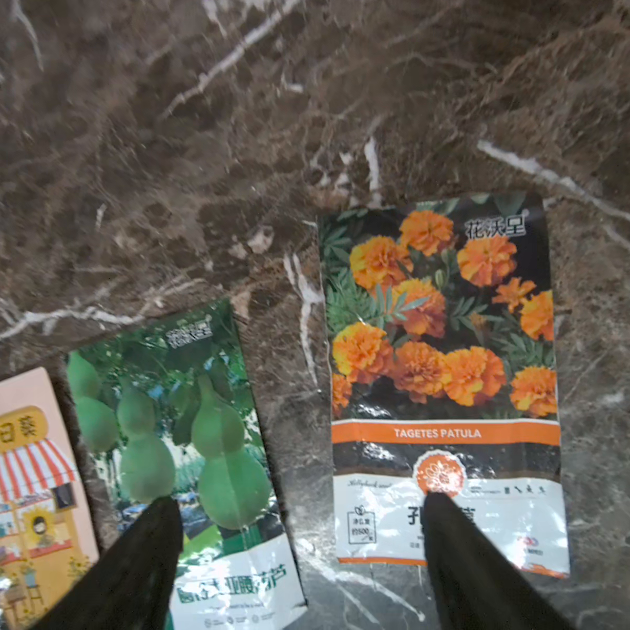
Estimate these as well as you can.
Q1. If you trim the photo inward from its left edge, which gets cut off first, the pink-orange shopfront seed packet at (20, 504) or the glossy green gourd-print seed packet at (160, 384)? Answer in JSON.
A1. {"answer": "the pink-orange shopfront seed packet"}

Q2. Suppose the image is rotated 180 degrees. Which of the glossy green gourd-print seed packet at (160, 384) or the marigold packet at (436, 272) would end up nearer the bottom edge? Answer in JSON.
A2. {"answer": "the marigold packet"}

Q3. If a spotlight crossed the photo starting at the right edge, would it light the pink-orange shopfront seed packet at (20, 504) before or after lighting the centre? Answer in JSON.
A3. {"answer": "after"}

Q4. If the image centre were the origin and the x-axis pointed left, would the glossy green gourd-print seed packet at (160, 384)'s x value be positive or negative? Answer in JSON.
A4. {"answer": "positive"}

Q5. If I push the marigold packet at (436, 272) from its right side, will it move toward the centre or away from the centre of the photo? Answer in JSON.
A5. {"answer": "toward the centre"}

